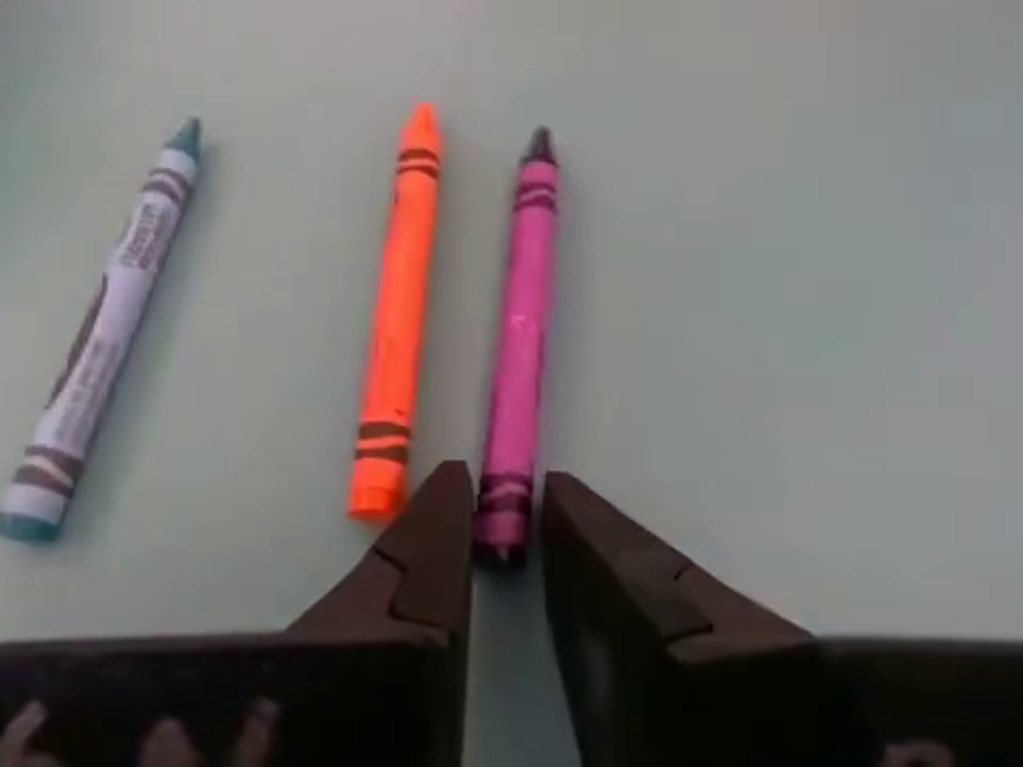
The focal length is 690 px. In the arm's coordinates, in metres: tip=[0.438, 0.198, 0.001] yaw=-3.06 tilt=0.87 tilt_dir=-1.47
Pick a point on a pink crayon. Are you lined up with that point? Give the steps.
Pink crayon: pixel (518, 320)
Going straight down, the gripper lands at: (518, 502)
Gap right in the image ≈ 0.000 m
Gap up in the image ≈ 0.027 m
Image right, in the arm's axes = (cos(yaw), sin(yaw)) = (cos(-3.06), sin(-3.06)) = (-0.997, -0.082)
Image up, in the arm's axes = (-sin(yaw), cos(yaw)) = (0.082, -0.997)
Move = gap right * image right + gap up * image up = 0.000 * (-0.997, -0.082) + 0.027 * (0.082, -0.997) = (0.002, -0.027) m
Target = tip + move = (0.438, 0.198) + (0.002, -0.027) = (0.440, 0.171) m
Length of the move = sqrt(0.002^2 + (-0.027)^2) = 0.027 m
Lined up (within 0.02 m)? 0.027 >= 0.02, so no
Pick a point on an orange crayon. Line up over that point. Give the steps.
Orange crayon: pixel (395, 320)
Going straight down, the gripper lands at: (518, 502)
Gap right in the image ≈ -0.020 m
Gap up in the image ≈ 0.027 m
Image right, in the arm's axes = (cos(yaw), sin(yaw)) = (cos(-3.06), sin(-3.06)) = (-0.997, -0.082)
Image up, in the arm's axes = (-sin(yaw), cos(yaw)) = (0.082, -0.997)
Move = gap right * image right + gap up * image up = -0.020 * (-0.997, -0.082) + 0.027 * (0.082, -0.997) = (0.022, -0.025) m
Target = tip + move = (0.438, 0.198) + (0.022, -0.025) = (0.460, 0.173) m
Length of the move = sqrt(0.022^2 + (-0.025)^2) = 0.033 m
Lined up already (within 0.02 m)? 0.033 >= 0.02, so no
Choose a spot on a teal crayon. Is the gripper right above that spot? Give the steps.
Teal crayon: pixel (105, 344)
Going straight down, the gripper lands at: (518, 502)
Gap right in the image ≈ -0.067 m
Gap up in the image ≈ 0.024 m
Image right, in the arm's axes = (cos(yaw), sin(yaw)) = (cos(-3.06), sin(-3.06)) = (-0.997, -0.082)
Image up, in the arm's axes = (-sin(yaw), cos(yaw)) = (0.082, -0.997)
Move = gap right * image right + gap up * image up = -0.067 * (-0.997, -0.082) + 0.024 * (0.082, -0.997) = (0.069, -0.018) m
Target = tip + move = (0.438, 0.198) + (0.069, -0.018) = (0.507, 0.180) m
Length of the move = sqrt(0.069^2 + (-0.018)^2) = 0.071 m
Lined up (within 0.02 m)? 0.071 >= 0.02, so no
